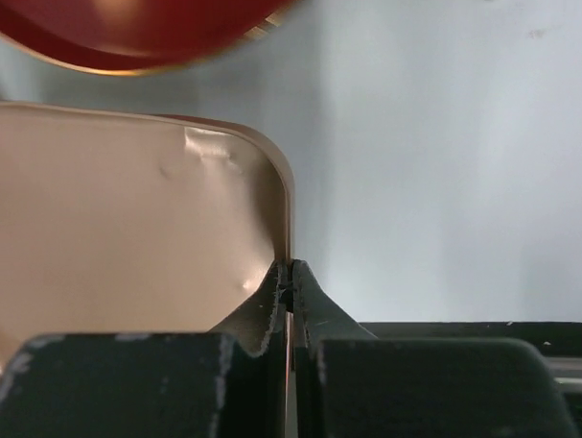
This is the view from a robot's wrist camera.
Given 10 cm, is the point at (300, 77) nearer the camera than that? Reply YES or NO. NO
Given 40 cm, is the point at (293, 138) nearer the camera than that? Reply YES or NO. YES
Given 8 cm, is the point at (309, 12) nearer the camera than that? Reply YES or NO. NO
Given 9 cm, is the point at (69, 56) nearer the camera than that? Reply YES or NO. NO
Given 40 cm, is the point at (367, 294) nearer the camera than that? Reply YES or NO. YES
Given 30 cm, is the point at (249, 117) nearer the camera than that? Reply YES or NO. YES
